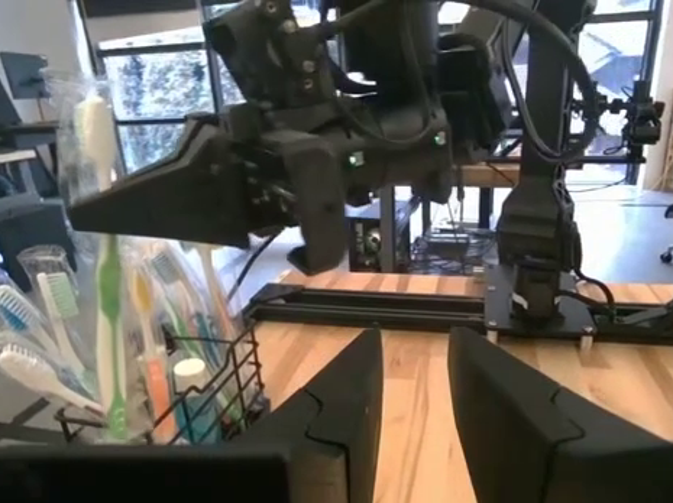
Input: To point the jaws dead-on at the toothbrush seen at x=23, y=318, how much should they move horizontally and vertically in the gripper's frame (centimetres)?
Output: left: 22.3 centimetres, then down: 7.1 centimetres
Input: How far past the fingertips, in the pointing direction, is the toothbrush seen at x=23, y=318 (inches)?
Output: 6.1 inches
